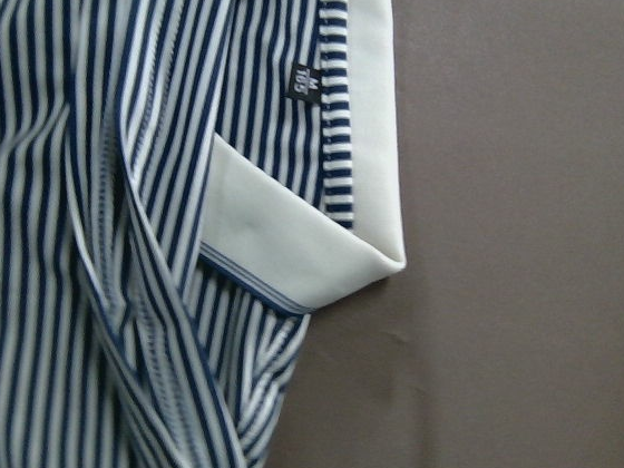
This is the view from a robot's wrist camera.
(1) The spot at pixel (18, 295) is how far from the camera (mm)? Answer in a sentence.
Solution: The range from the camera to the spot at pixel (18, 295) is 194 millimeters.
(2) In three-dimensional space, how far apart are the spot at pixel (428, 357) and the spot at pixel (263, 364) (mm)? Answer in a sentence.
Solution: The spot at pixel (263, 364) lies at a distance from the spot at pixel (428, 357) of about 66 millimeters.
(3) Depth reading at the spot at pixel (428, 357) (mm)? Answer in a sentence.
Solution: The estimated depth of the spot at pixel (428, 357) from the camera is 209 millimeters.
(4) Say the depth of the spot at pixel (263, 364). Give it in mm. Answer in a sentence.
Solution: The distance between the lens and the spot at pixel (263, 364) is 199 millimeters.
